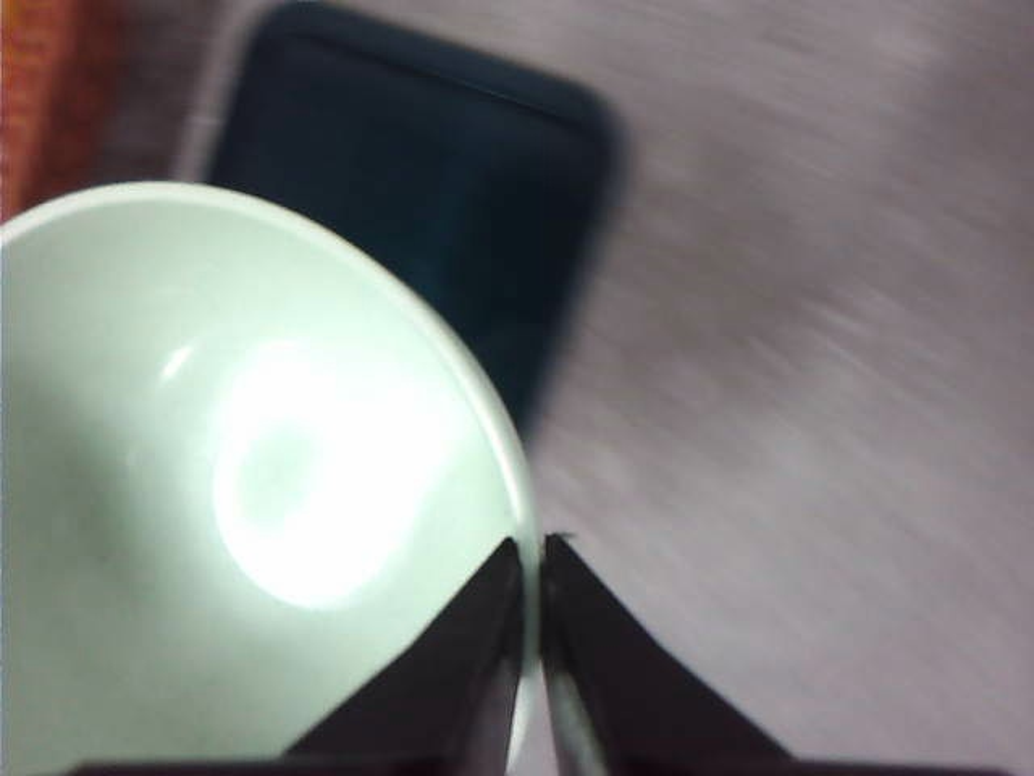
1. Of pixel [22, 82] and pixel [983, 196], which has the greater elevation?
pixel [22, 82]
